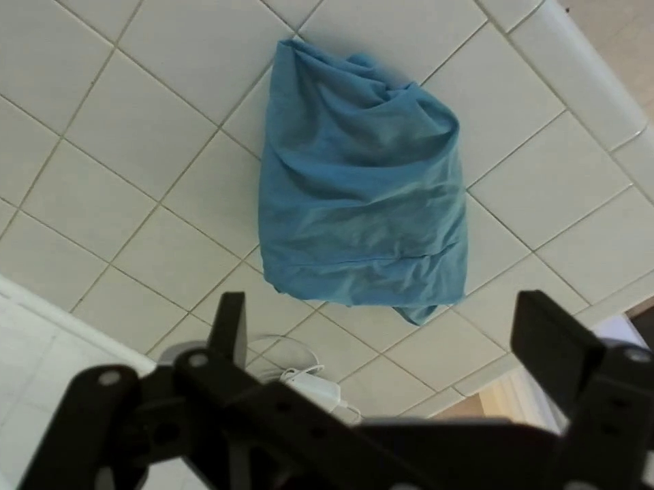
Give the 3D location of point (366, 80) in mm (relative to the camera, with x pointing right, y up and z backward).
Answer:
(31, 133, -408)

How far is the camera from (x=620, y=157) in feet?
1.606

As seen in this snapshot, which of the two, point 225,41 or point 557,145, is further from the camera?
point 557,145

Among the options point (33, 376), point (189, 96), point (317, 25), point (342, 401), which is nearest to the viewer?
point (317, 25)

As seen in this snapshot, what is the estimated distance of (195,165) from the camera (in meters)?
0.492

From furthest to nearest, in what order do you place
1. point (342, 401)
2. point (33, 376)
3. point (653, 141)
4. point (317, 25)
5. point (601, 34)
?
point (601, 34) > point (342, 401) > point (33, 376) > point (653, 141) > point (317, 25)

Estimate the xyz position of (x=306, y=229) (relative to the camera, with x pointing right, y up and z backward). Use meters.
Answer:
(-0.019, 0.014, -0.442)

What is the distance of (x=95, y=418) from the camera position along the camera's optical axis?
0.301ft

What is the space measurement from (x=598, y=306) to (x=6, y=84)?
2.172 ft

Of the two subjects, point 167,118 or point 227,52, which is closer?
point 227,52

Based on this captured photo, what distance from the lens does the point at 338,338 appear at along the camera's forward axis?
638mm

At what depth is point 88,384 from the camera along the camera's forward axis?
0.101m

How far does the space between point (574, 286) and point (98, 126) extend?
0.531m

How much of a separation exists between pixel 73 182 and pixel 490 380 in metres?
0.565

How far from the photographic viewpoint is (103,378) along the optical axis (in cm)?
10.2

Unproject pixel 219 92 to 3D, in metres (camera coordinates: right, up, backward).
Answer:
(-0.098, 0.140, -0.451)

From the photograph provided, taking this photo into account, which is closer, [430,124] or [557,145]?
[430,124]

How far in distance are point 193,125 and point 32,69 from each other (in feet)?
0.495

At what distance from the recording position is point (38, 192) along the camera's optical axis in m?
0.509

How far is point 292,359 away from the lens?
660mm

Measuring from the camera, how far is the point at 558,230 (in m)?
0.536

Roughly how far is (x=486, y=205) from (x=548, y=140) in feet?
0.268

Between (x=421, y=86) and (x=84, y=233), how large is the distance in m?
0.387
